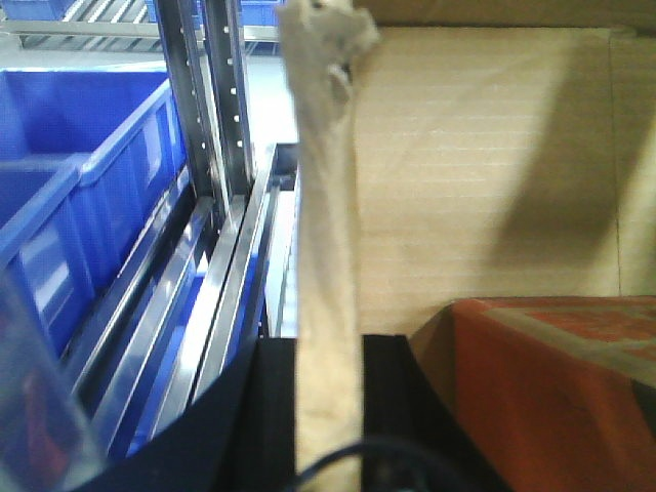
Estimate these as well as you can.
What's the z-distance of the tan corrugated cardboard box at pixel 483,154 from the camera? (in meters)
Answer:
around 0.262 m
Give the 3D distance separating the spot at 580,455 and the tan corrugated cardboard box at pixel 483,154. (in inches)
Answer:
around 5.8 in
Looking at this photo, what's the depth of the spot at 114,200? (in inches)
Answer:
around 26.7 in
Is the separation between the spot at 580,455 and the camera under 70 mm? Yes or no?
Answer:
no
